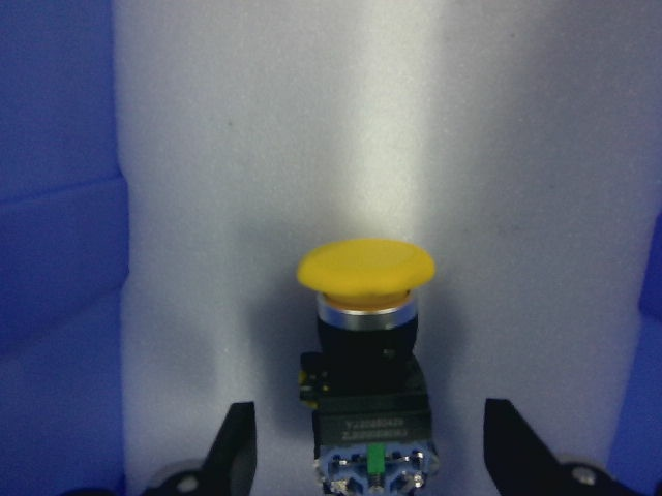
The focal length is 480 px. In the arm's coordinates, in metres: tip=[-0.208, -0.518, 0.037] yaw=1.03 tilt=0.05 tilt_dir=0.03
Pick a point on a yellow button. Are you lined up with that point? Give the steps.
Yellow button: pixel (368, 273)
Where the gripper would land: (368, 421)
Gap right in the picture ~ -0.001 m
Gap up in the picture ~ 0.054 m
Picture right, in the arm's axes = (cos(yaw), sin(yaw)) = (cos(1.03), sin(1.03)) = (0.515, 0.857)
Picture up, in the arm's axes = (-sin(yaw), cos(yaw)) = (-0.857, 0.515)
Move = gap right * picture right + gap up * picture up = -0.001 * (0.515, 0.857) + 0.054 * (-0.857, 0.515) = (-0.047, 0.027) m
New position = tip + move = (-0.208, -0.518) + (-0.047, 0.027) = (-0.255, -0.491) m
Length of the move = sqrt((-0.047)**2 + 0.027**2) = 0.054 m
Lined up (within 0.02 m)? 0.054 >= 0.02, so no
